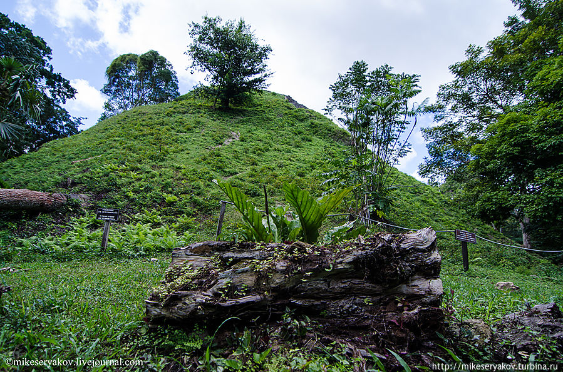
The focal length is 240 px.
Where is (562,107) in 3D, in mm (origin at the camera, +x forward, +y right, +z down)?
(6293, 7335, -2042)

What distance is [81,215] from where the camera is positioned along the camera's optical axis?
249 inches

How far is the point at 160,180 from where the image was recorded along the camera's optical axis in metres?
8.54

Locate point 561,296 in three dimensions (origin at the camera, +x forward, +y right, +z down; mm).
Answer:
(3256, 3778, 1496)

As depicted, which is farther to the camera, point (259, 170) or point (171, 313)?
point (259, 170)

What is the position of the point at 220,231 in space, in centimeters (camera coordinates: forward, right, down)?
(529, -135, 99)

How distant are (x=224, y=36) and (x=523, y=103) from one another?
726 inches

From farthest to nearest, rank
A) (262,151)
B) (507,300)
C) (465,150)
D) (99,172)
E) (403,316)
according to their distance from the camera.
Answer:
1. (262,151)
2. (465,150)
3. (99,172)
4. (507,300)
5. (403,316)

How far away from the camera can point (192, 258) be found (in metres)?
2.26

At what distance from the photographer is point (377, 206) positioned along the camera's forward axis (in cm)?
640

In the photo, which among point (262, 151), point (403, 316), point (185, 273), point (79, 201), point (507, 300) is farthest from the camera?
point (262, 151)

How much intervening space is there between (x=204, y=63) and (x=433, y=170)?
17.0m

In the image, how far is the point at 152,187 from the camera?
8125mm

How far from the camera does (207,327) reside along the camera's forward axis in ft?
5.80

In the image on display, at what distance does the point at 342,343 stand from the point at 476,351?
853mm

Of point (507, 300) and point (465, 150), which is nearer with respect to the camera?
point (507, 300)

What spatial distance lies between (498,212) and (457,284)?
518cm

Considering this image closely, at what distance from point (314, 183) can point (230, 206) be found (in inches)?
138

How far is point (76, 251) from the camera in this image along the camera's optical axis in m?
4.74

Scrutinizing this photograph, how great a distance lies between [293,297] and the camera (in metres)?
1.86

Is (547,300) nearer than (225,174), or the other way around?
(547,300)

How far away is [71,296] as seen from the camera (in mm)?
2281

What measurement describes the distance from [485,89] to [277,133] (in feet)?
35.4
